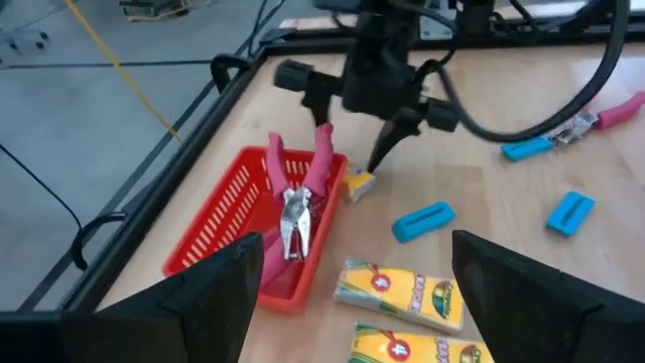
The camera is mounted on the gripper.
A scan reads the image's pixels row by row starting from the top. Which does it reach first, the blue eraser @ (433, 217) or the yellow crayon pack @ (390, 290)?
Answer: the blue eraser
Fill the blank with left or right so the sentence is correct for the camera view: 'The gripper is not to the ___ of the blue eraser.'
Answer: right
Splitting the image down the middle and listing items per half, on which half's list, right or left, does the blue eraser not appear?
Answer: left
